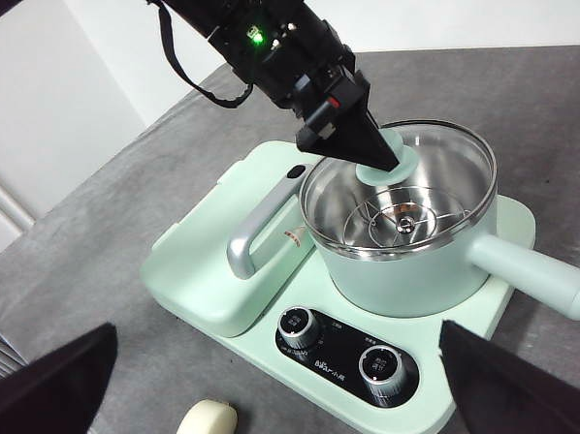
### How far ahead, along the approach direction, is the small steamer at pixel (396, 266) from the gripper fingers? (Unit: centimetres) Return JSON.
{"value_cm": 18.9}

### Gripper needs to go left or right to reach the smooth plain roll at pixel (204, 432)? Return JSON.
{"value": "left"}

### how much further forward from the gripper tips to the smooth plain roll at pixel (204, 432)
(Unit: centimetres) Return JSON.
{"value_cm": 18.8}

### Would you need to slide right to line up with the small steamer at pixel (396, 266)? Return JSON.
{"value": true}

